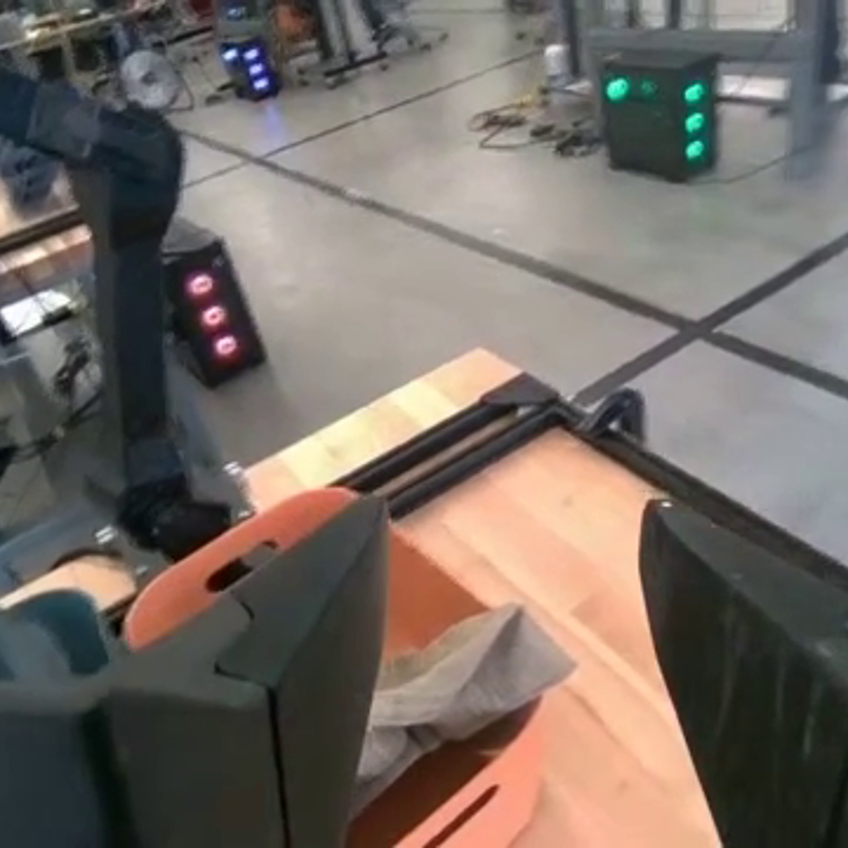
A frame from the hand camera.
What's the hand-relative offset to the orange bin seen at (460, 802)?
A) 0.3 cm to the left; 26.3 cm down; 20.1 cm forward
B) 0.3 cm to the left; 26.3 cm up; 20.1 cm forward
A
